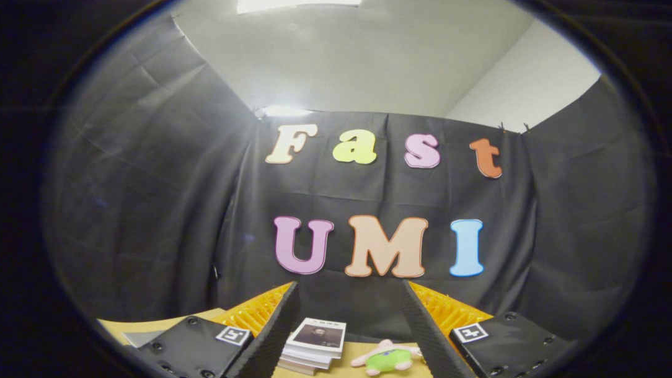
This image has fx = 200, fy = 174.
Say which is nearer to the lens: the spot at pixel (508, 152) or the spot at pixel (485, 245).
Answer: spot at pixel (485, 245)
Depth ordering question: the spot at pixel (470, 263) in front of the spot at pixel (435, 122) relative to the camera? (Y/N)
Answer: Y.
Which of these is closer to the viewer: the spot at pixel (338, 227) or the spot at pixel (305, 334)?
Answer: spot at pixel (305, 334)
What's the straight distance from the spot at pixel (338, 227) over to the spot at pixel (485, 245)? Measure in mm. Just the number.
Answer: 746
camera to the spot at pixel (508, 187) distance pls
Measure in mm. Just the number.
Answer: 805
